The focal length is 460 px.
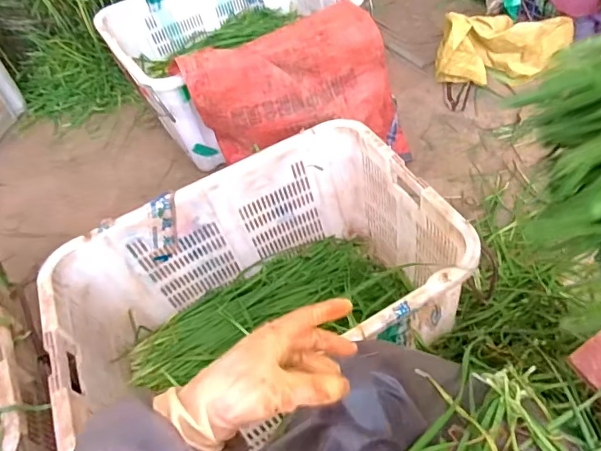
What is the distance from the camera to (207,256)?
3.600 feet

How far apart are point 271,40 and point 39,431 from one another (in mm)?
960

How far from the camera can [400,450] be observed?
18.22 inches

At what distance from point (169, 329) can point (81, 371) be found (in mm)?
247

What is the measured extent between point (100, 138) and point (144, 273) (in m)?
0.845

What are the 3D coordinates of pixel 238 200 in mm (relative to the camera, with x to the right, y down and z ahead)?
(-129, -55, 1022)

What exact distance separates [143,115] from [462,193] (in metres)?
1.139

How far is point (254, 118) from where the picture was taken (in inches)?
49.80

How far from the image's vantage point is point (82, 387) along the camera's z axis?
78.7cm

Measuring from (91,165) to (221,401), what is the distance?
144.1cm

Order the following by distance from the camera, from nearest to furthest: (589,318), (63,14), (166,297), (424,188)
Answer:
(424,188)
(589,318)
(166,297)
(63,14)

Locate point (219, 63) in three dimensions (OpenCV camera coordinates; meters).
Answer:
(-0.194, -0.399, 1.167)

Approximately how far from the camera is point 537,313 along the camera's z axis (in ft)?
3.149

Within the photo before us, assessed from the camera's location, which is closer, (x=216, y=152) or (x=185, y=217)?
(x=185, y=217)

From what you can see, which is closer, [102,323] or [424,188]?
[424,188]

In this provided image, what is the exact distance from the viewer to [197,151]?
4.527ft

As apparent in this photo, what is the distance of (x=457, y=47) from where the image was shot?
1455 mm

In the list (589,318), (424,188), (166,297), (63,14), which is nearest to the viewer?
(424,188)

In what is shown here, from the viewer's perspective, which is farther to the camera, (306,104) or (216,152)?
(216,152)

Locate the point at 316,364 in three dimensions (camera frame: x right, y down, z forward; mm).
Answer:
(17, 133, 451)

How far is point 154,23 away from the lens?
1539 millimetres

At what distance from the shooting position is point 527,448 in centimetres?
52.7

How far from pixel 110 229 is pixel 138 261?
105 millimetres
